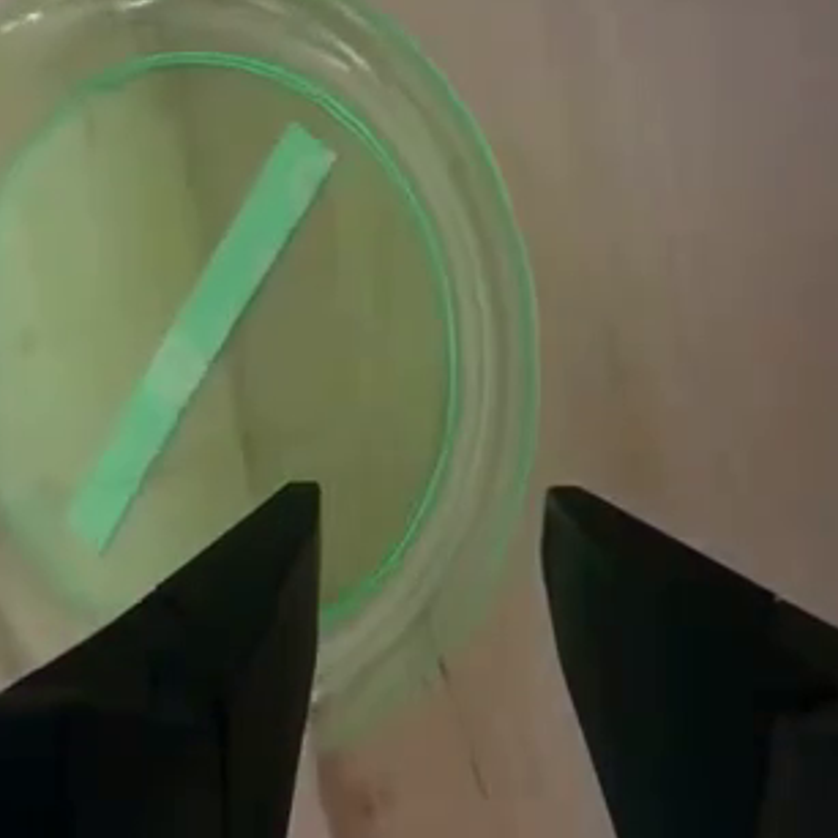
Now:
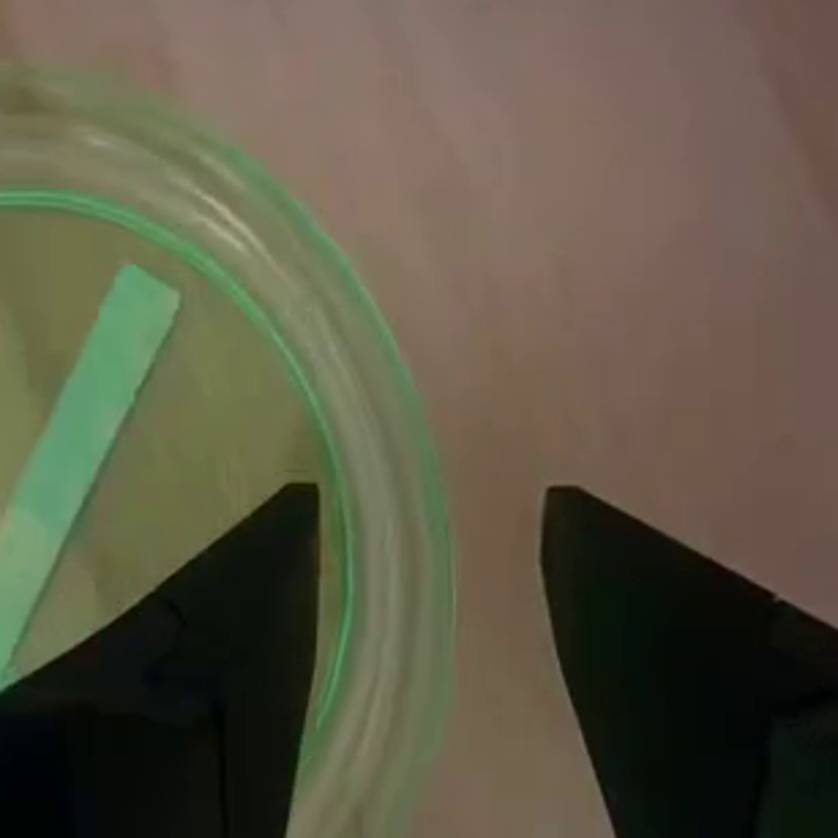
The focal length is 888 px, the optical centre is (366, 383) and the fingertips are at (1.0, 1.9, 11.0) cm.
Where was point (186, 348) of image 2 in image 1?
[335, 198]
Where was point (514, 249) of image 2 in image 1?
[630, 133]
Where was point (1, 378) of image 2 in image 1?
[172, 218]
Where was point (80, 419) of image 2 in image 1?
[237, 257]
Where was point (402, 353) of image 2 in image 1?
[517, 218]
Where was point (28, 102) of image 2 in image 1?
out of view
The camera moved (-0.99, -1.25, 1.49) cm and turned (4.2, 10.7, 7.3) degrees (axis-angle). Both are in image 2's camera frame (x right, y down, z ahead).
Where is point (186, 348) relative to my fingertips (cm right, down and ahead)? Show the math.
Match in image 1: (335, 198)
Lens distortion: small
Corrected for the turn = (335, 198) rotated by (-4.2, -10.7, -7.3) degrees = (148, 277)
Disparity in y = 277 - 348 = -71 px
Pixels from centre = 277 - 383 = -106 px
Depth = (focal length × move down - pixels from centre × move ahead) / disparity = (888 × (-1.25) - (-106) × 1.49) / (-71) = (-1110 - (-157.94)) / (-71) = -952.06 / (-71) = 13.4 cm
Right of the camera = (x - centre x) × depth / focal length = (186 - 366) × 13.4 / 888 = -2.7 cm
Down from the camera = (y - centre y) × depth / focal length = (348 - 383) × 13.4 / 888 = -0.5 cm
From the fingertips = (right, down, depth) - fingertips = (-2.7, -0.5, 13.4) - (1.0, 1.9, 11.0) = (-3.7, -2.4, 2.4) cm
Would closing now pinch that exact spot? no
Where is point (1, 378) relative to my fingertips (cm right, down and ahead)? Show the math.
Match in image 1: (172, 218)
Lens distortion: small
Corrected for the turn = (172, 218) rotated by (-4.2, -10.7, -7.3) degrees = (-25, 314)
Disparity in y = 314 - 378 = -64 px
Pixels from centre = 314 - 383 = -69 px
Depth = (focal length × move down - pixels from centre × move ahead) / disparity = (888 × (-1.25) - (-69) × 1.49) / (-64) = (-1110 - (-102.81)) / (-64) = -1007.19 / (-64) = 15.7 cm
Right of the camera = (x - centre x) × depth / focal length = (1 - 366) × 15.7 / 888 = -6.5 cm
Down from the camera = (y - centre y) × depth / focal length = (378 - 383) × 15.7 / 888 = -0.1 cm
From the fingertips = (right, down, depth) - fingertips = (-6.5, -0.1, 15.7) - (1.0, 1.9, 11.0) = (-7.5, -2.0, 4.7) cm
Would closing now pinch that exact spot? no
